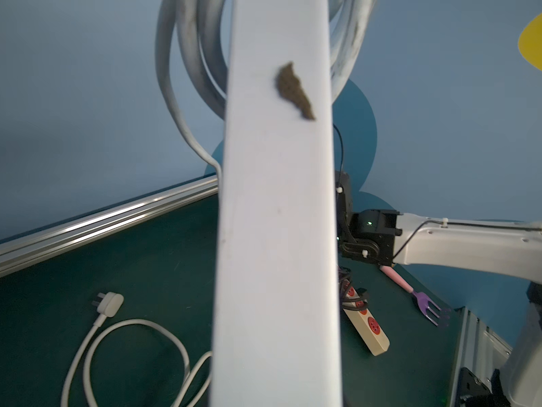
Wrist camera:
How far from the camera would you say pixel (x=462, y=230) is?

About 28.8 cm.

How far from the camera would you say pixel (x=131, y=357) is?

About 33.9 cm.

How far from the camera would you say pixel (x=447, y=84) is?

About 54.9 cm.

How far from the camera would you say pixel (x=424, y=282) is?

About 70.8 cm.

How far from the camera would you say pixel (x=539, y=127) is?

About 48.2 cm.

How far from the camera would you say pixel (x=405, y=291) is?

About 63.8 cm.

